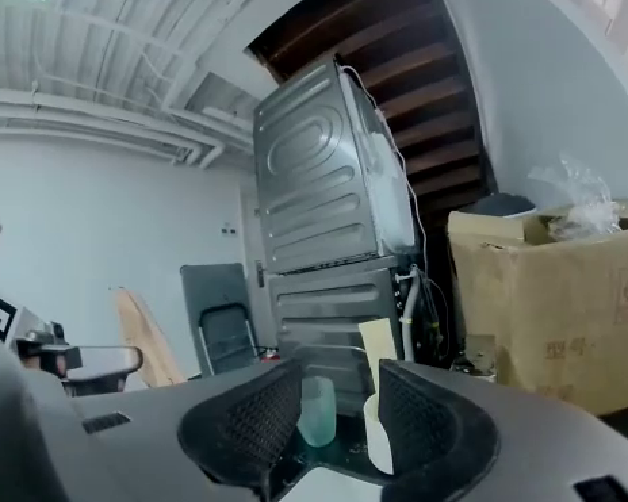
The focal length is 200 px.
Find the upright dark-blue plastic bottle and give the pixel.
I can't tell, because I don't see any upright dark-blue plastic bottle.
